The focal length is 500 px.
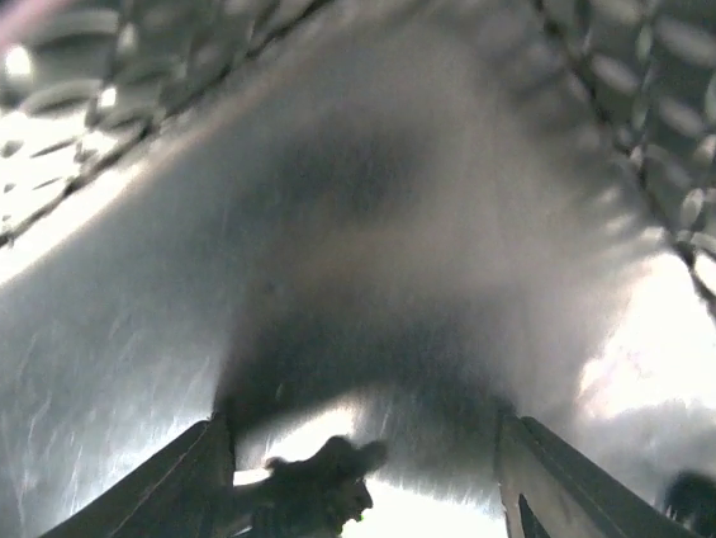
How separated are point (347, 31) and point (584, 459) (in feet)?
0.256

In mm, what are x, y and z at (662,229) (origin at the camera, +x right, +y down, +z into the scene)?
(56, -7, 91)

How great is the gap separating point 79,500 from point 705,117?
128mm

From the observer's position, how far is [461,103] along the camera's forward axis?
87 millimetres

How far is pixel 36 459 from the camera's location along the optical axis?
0.324ft

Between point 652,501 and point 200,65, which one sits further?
point 652,501

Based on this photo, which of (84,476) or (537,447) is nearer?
(537,447)

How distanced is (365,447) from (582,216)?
60 millimetres

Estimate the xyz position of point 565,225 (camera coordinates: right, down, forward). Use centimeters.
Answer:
(3.8, -0.8, 9.1)

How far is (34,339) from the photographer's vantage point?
9.4 cm

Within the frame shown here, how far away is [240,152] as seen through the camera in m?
0.089

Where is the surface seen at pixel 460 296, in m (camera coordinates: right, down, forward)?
(0.019, 0.005, 0.093)

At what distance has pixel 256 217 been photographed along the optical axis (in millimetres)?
91

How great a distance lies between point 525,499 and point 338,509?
3.5 centimetres

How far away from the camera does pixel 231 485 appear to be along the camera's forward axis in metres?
0.094

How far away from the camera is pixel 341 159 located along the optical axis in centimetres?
8.9

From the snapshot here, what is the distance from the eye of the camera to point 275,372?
0.314ft

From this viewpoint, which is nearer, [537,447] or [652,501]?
[537,447]

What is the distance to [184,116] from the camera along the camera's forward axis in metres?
0.088

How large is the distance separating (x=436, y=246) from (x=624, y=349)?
1.63 inches

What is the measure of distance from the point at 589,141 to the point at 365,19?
45mm
